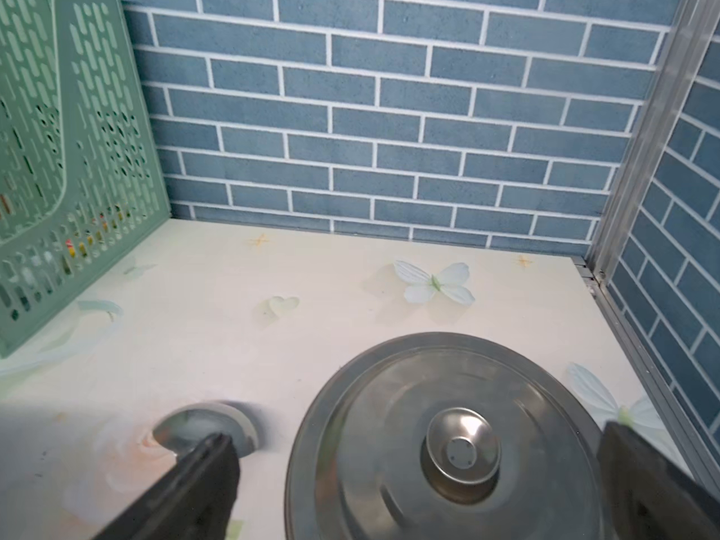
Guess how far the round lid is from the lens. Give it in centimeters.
30.2
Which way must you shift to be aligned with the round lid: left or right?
right
